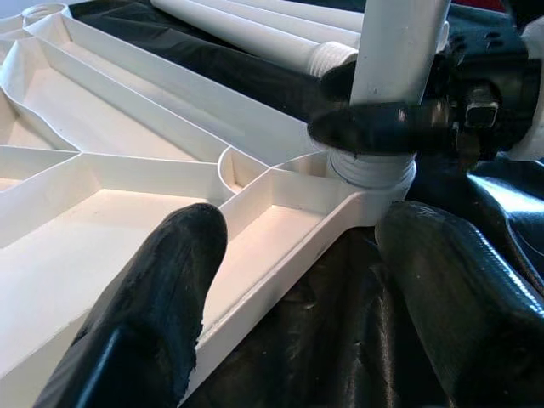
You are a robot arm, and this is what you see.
Measure the spot at (394, 258) to the spot at (269, 215), straight line. I need it in centimeters. Round it.
12 centimeters

Measure the spot at (524, 240) to the spot at (90, 59), straight line. I need it in centimeters. Round it.
41 centimeters

Measure the spot at (440, 240) to the spot at (276, 116), straight line. I need it in centimeters. Round it.
19 centimeters

Measured from the camera, is the spot at (394, 258) farther than the spot at (276, 116)? True or false?
False

Estimate the distance from the camera to the spot at (440, 240). I need it in centimeters. Round it.
7 centimeters

By what amount is the spot at (90, 59) deeper than the spot at (524, 240) in centimeters? Round it.
15 centimeters

Give me the range from the camera to the spot at (223, 111). I need it in centimeters. Round it.
27 centimeters

